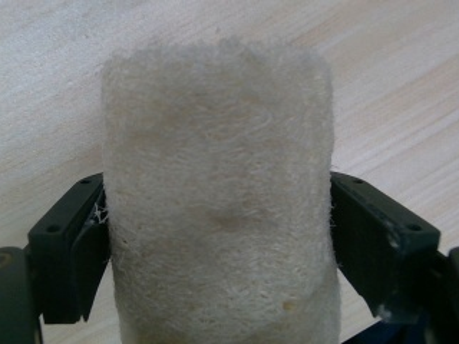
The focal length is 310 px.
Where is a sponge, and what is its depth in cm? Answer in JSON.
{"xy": [218, 146], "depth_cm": 6.7}
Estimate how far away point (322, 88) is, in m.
0.068
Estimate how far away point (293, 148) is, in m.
0.068
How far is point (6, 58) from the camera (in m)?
0.101
